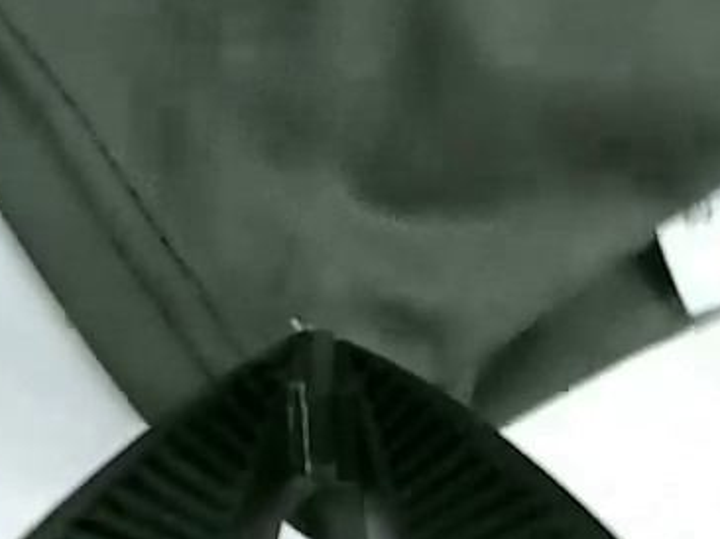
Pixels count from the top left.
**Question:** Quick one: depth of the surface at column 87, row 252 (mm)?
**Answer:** About 149 millimetres.

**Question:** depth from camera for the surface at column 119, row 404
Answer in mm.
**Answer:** The camera is 157 millimetres from the surface at column 119, row 404.

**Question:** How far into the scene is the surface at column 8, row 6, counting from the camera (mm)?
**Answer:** Around 137 millimetres.

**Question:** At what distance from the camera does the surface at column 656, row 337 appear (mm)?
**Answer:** It's about 146 millimetres away.

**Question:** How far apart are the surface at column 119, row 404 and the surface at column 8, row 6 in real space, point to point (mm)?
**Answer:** My estimate is 68 millimetres.

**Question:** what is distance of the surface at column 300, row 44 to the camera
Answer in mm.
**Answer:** 135 millimetres from the camera.

